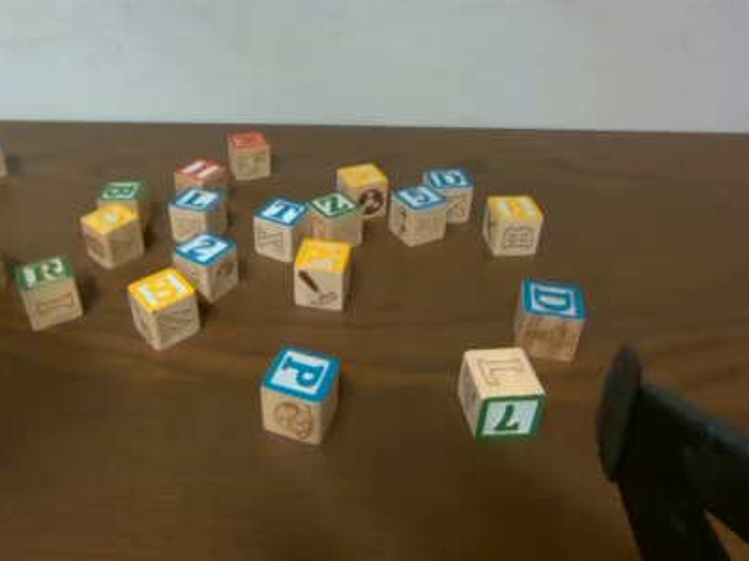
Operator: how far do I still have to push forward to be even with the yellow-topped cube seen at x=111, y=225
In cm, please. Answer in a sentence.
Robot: The fingertips would draw level with the yellow-topped cube seen at x=111, y=225 after a forward move of 30 cm.
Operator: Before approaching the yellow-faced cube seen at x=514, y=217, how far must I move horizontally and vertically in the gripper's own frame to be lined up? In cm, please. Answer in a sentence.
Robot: To center the yellow-faced cube seen at x=514, y=217 on the tool axis, the gripper moves 15 cm to the right and 10 cm down.
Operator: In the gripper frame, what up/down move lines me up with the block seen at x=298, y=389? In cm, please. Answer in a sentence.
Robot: The up/down move of the end effector in its own frame that lines it up with the block seen at x=298, y=389 is 12 cm down.
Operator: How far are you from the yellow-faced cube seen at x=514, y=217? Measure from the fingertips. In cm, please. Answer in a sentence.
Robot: The distance separating the yellow-faced cube seen at x=514, y=217 from the fingertips is 35 cm.
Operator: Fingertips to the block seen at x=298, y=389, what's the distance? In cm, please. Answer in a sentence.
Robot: Measured at the fingertips, my distance to the block seen at x=298, y=389 is 19 cm.
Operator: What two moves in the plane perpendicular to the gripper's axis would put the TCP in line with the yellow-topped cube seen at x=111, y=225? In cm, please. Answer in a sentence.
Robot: The sideways and vertical offset from the gripper's axis to the yellow-topped cube seen at x=111, y=225 is 12 cm to the left and 10 cm down.
